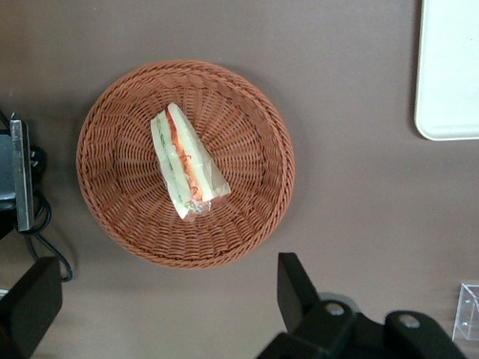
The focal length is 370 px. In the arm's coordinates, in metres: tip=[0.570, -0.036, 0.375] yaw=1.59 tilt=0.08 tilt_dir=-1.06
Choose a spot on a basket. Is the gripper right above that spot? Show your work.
Basket: pixel (239, 125)
Where the gripper would land: (228, 120)
Offset right in the picture ≈ 0.016 m
Offset up in the picture ≈ -0.007 m
Picture right, in the arm's axes = (cos(yaw), sin(yaw)) = (cos(1.59), sin(1.59)) = (-0.019, 1.000)
Picture up, in the arm's axes = (-sin(yaw), cos(yaw)) = (-1.000, -0.019)
Move = offset right × picture right + offset up × picture up = 0.016 × (-0.019, 1.000) + (-0.007) × (-1.000, -0.019) = (0.007, 0.016) m
Goal = tip + move = (0.570, -0.036) + (0.007, 0.016) = (0.577, -0.020) m
Length of the move = √(0.007² + 0.016²) = 0.017 m
Lined up (within 0.02 m)? 0.017 < 0.02, so yes
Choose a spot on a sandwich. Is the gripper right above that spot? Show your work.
Sandwich: pixel (195, 181)
Where the gripper would land: (228, 120)
Offset right in the picture ≈ -0.034 m
Offset up in the picture ≈ -0.055 m
Picture right, in the arm's axes = (cos(yaw), sin(yaw)) = (cos(1.59), sin(1.59)) = (-0.019, 1.000)
Picture up, in the arm's axes = (-sin(yaw), cos(yaw)) = (-1.000, -0.019)
Move = offset right × picture right + offset up × picture up = -0.034 × (-0.019, 1.000) + (-0.055) × (-1.000, -0.019) = (0.056, -0.033) m
Goal = tip + move = (0.570, -0.036) + (0.056, -0.033) = (0.626, -0.069) m
Length of the move = √(0.056² + (-0.033)²) = 0.065 m
Lined up (within 0.02 m)? 0.065 ≥ 0.02, so no
